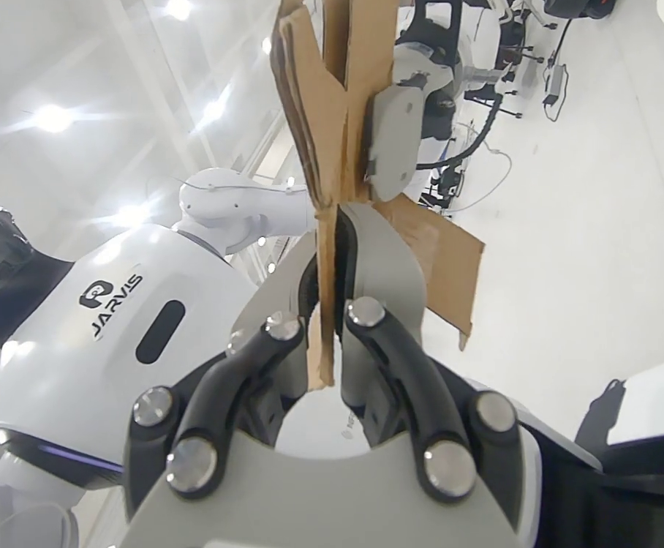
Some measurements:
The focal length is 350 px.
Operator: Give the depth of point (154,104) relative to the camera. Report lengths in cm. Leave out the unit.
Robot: 416.5
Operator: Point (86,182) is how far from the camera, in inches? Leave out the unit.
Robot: 149.8
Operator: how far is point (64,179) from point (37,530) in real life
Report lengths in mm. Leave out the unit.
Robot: 4400
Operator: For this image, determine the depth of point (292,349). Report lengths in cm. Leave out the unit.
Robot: 8.5
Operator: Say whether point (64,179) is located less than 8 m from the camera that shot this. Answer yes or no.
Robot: Yes
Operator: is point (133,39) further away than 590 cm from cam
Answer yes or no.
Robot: No
